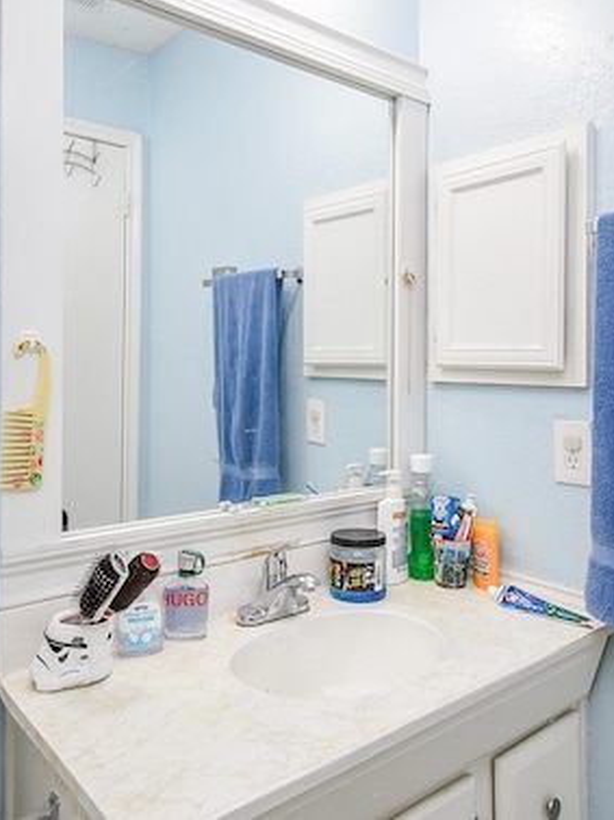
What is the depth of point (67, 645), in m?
0.886
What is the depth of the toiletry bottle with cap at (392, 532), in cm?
133.8
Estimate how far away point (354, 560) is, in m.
1.249
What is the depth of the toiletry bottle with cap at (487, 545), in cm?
131.1
